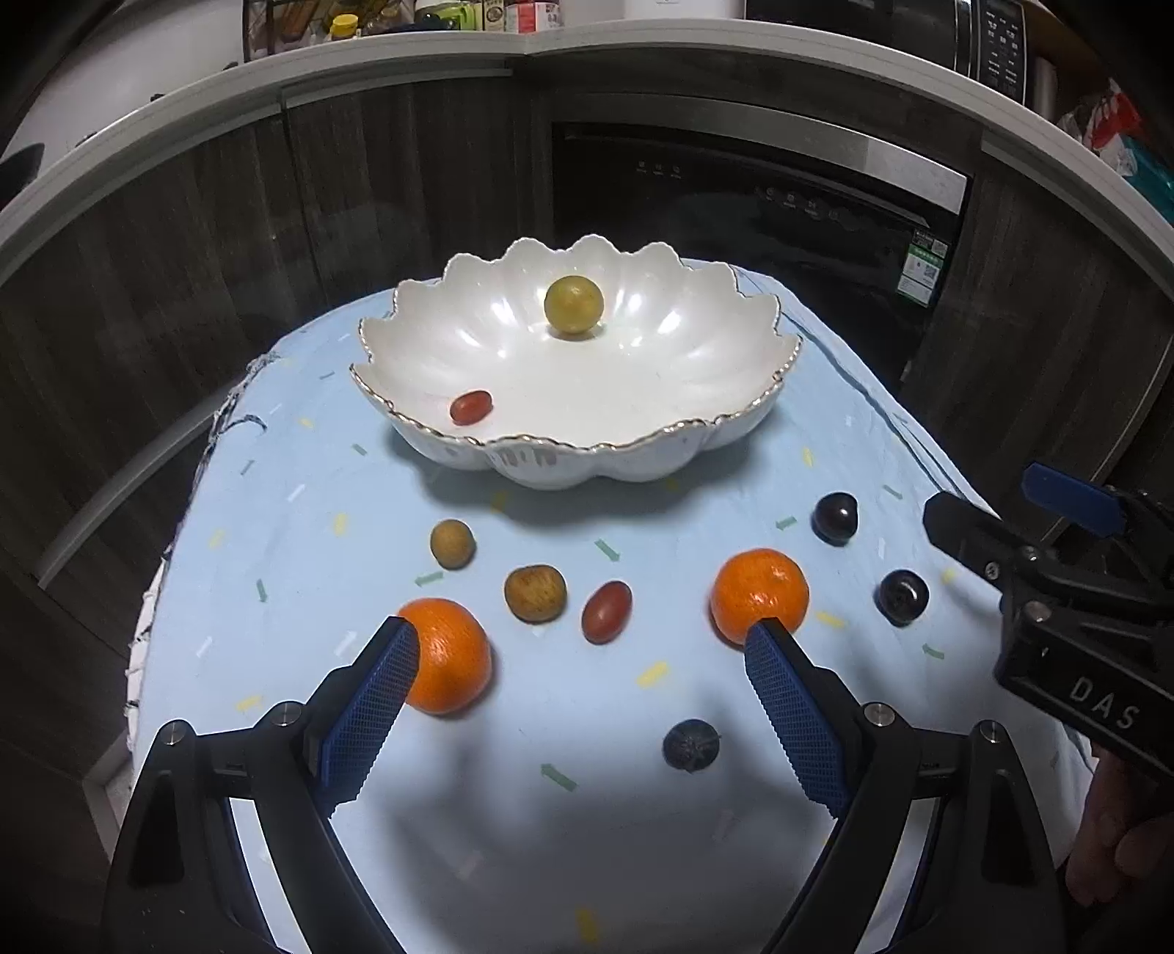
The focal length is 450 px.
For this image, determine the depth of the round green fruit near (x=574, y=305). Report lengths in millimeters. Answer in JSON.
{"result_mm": 330}
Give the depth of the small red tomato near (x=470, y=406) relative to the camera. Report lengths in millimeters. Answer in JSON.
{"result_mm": 276}
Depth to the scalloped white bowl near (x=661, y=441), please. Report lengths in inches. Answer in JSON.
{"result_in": 7.2}
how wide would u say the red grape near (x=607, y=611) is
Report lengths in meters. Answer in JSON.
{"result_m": 0.020}
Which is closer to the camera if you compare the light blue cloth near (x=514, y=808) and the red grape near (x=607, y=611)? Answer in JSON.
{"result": "light blue cloth"}
